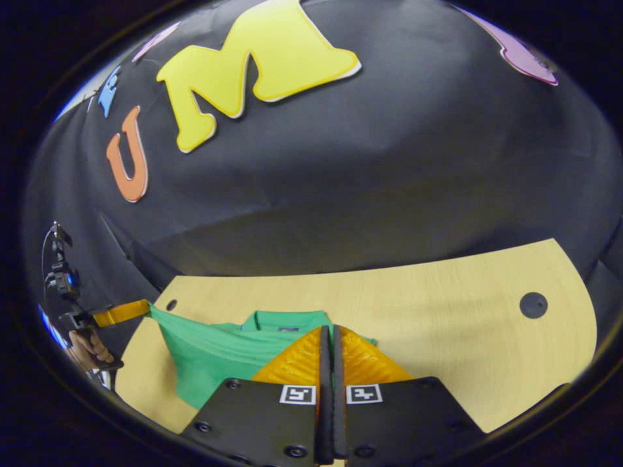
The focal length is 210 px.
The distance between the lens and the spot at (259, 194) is 328 mm.
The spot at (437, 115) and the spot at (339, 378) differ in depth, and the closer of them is the spot at (339, 378).
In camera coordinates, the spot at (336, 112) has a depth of 218 mm.
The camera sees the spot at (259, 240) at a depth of 402 mm.
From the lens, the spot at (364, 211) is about 299 mm away.
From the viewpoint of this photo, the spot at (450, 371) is 156 mm away.
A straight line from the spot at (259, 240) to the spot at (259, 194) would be 116 mm long.
